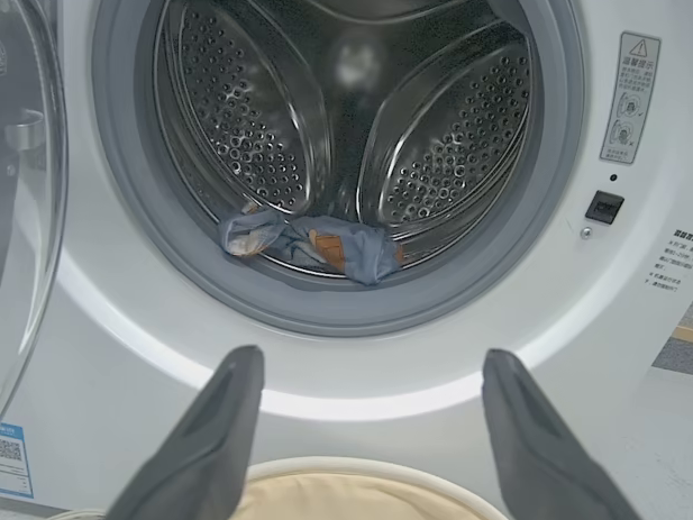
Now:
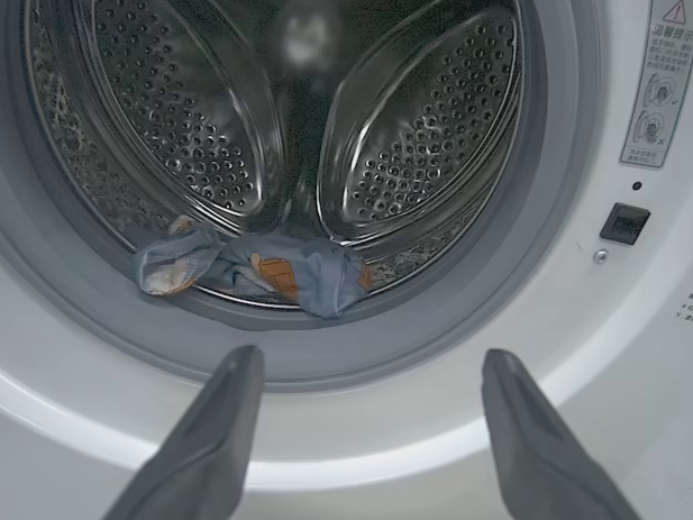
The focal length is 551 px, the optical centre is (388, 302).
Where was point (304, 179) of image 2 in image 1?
[346, 184]
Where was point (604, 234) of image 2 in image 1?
[588, 214]
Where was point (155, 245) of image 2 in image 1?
[237, 217]
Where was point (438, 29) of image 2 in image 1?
[468, 59]
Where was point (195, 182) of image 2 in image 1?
[253, 182]
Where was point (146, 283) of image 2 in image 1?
[229, 246]
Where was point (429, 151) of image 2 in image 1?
[456, 163]
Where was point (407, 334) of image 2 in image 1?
[431, 292]
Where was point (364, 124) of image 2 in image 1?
[401, 137]
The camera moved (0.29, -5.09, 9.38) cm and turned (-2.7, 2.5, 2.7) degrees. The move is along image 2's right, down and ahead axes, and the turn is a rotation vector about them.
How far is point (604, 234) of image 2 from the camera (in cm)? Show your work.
In image 1: (588, 214)
Lens distortion: small
Without the rotation = (588, 214) rotated by (2.7, -2.5, -2.7) degrees = (558, 180)
Disparity in y = 180 - 234 = -54 px
Pixels from centre = 180 - 302 = -122 px
Depth = (focal length * move down - pixels from centre * move ahead) / disparity = (551 * (-5.09) - (-122) * 9.38) / (-54) = (-2804.59 - (-1144.36)) / (-54) = -1660.23 / (-54) = 30.7 cm
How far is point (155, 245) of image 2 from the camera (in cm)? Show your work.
In image 1: (237, 217)
Lens distortion: small
Without the rotation = (237, 217) rotated by (2.7, -2.5, -2.7) degrees = (205, 197)
Disparity in x = 205 - 155 = 50 px
Pixels from centre = 205 - 388 = -183 px
Depth = (focal length * move right - pixels from centre * move ahead) / disparity = (551 * 0.29 - (-183) * 9.38) / 50 = (159.79 - (-1716.54)) / 50 = 1876.33 / 50 = 37.5 cm
